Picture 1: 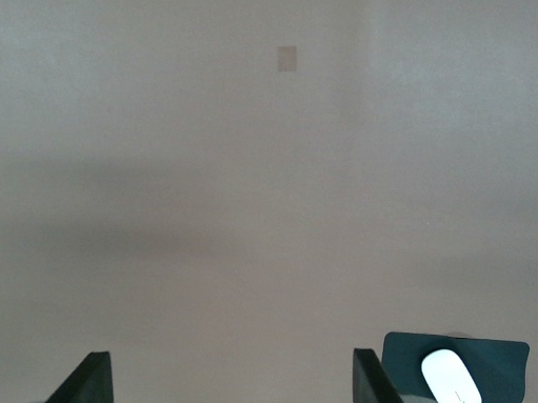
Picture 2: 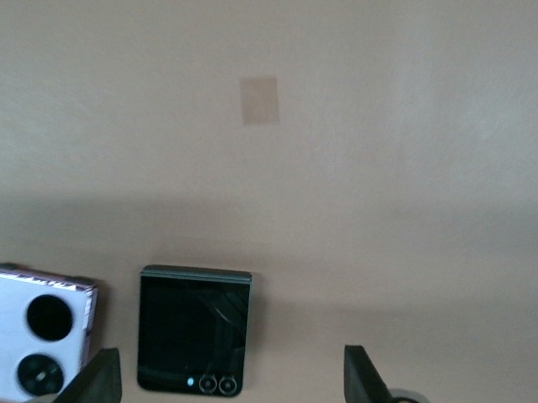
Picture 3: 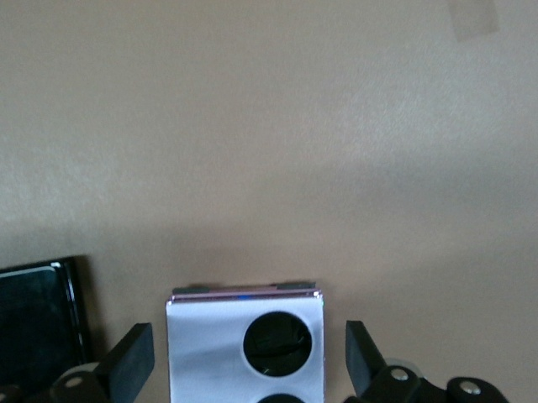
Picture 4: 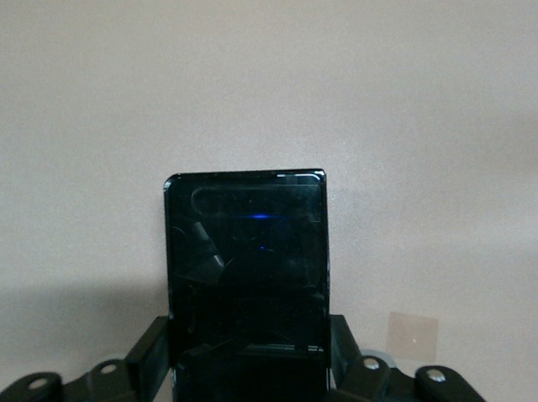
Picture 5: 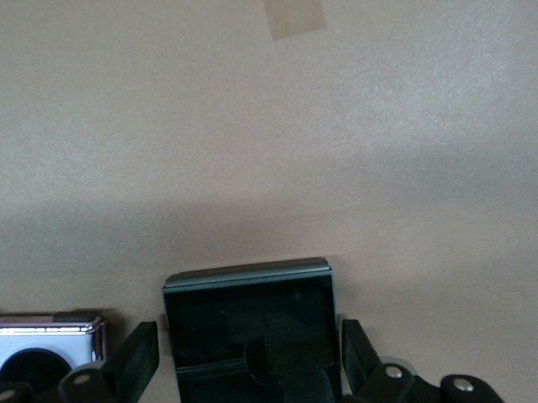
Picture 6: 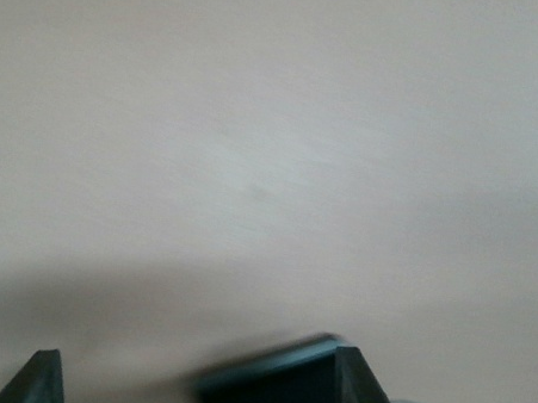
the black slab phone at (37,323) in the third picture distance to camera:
149 mm
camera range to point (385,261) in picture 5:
148 mm
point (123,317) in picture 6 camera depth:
207 mm
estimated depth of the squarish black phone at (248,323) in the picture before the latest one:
138 mm
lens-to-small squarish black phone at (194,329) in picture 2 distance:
241 mm
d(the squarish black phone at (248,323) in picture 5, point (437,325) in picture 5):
89 mm
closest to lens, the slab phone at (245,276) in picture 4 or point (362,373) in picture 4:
point (362,373) in picture 4
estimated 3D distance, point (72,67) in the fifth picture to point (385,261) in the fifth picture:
161 mm
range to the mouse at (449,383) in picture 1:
565 mm
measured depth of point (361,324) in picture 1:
575 mm
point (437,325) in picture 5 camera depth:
152 mm
